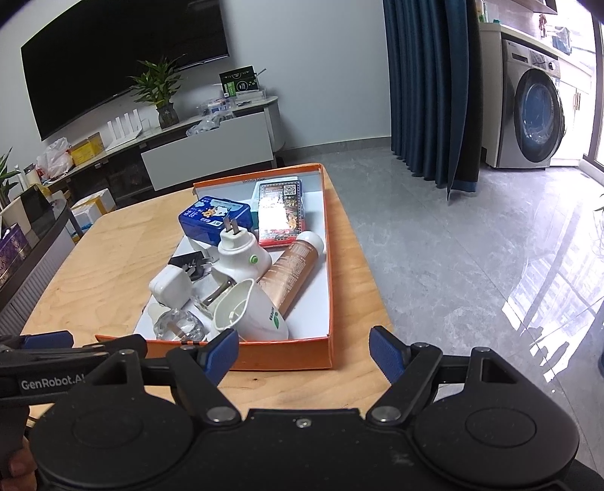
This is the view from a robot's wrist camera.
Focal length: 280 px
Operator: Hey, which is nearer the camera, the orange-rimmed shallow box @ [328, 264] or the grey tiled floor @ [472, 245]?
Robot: The orange-rimmed shallow box
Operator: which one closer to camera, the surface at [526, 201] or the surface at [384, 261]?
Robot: The surface at [384, 261]
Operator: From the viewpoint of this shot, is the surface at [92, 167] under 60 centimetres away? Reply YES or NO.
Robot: NO
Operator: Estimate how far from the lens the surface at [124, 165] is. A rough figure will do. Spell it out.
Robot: One hundred twenty-four centimetres
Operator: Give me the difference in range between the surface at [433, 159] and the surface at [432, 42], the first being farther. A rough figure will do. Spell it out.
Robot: Thirty-seven centimetres
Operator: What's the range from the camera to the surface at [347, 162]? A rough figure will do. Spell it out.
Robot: One hundred fifty-eight centimetres
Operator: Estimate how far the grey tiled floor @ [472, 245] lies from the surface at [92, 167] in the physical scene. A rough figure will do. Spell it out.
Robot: One hundred eighty-eight centimetres
